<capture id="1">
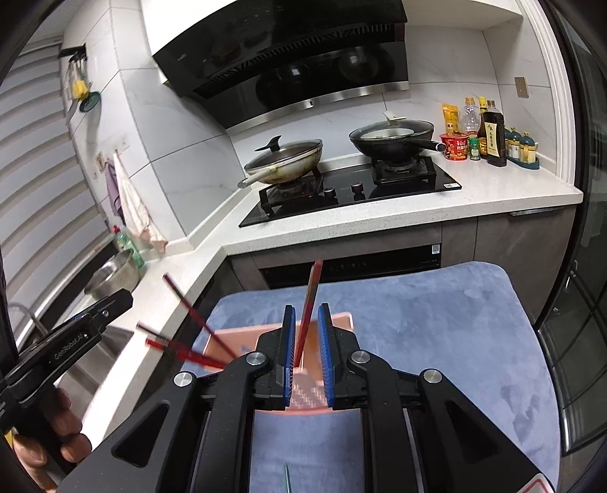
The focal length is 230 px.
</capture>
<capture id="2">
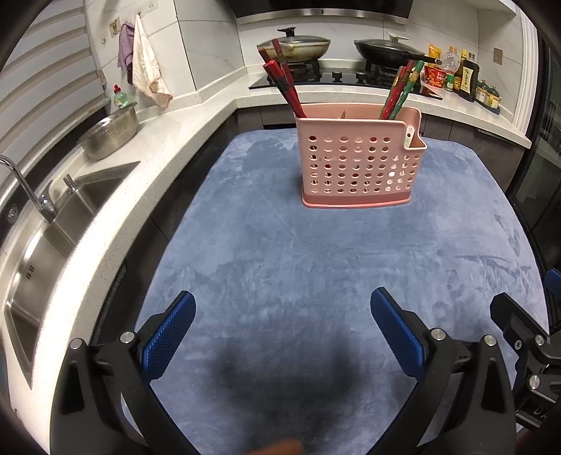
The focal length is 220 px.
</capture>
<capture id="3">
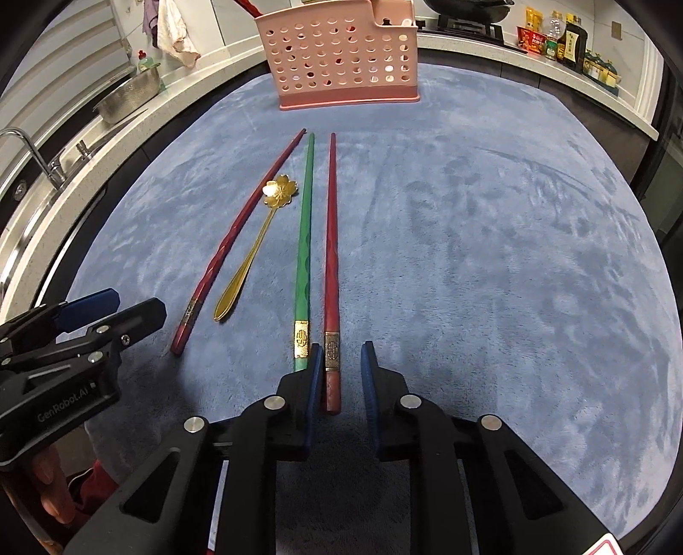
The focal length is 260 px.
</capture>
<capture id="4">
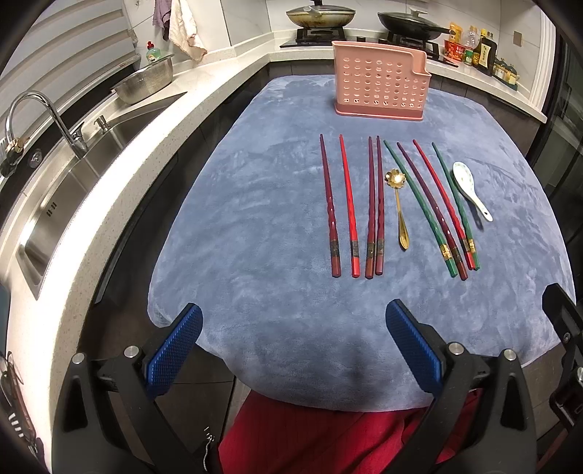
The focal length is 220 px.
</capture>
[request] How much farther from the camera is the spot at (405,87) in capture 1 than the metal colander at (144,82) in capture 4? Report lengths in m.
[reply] 0.249 m
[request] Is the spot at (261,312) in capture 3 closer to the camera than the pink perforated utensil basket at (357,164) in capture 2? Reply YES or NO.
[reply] YES
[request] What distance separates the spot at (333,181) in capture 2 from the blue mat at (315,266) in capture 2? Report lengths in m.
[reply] around 0.120 m
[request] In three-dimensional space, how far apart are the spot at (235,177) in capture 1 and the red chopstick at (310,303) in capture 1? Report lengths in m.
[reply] around 1.049 m
